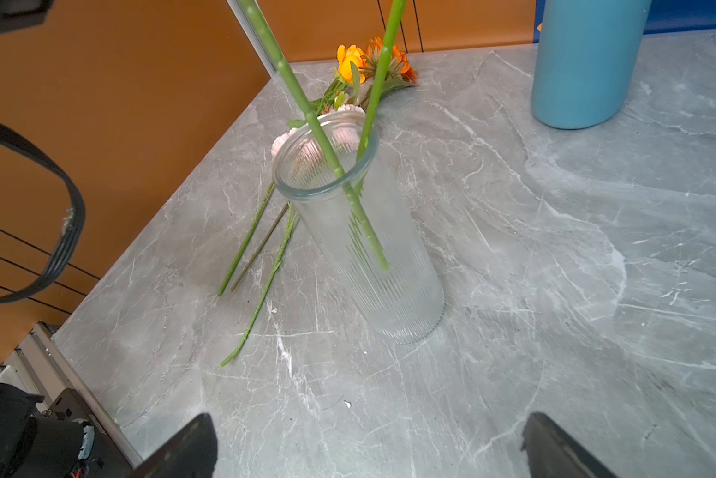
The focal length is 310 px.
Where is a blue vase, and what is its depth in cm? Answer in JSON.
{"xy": [594, 14], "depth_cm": 28.6}
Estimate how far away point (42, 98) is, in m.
0.501
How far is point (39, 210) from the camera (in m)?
0.529
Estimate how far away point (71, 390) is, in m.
0.433
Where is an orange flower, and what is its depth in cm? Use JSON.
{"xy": [351, 51], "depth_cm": 57.8}
